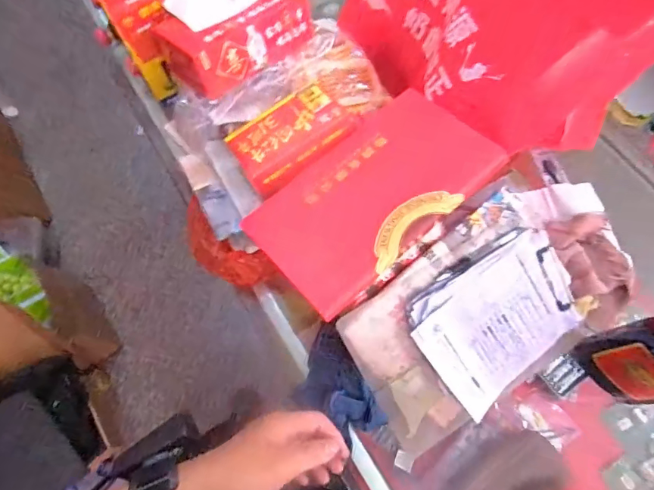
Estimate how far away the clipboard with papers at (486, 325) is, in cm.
57.0
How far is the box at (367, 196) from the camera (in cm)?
55.0
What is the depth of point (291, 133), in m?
0.56
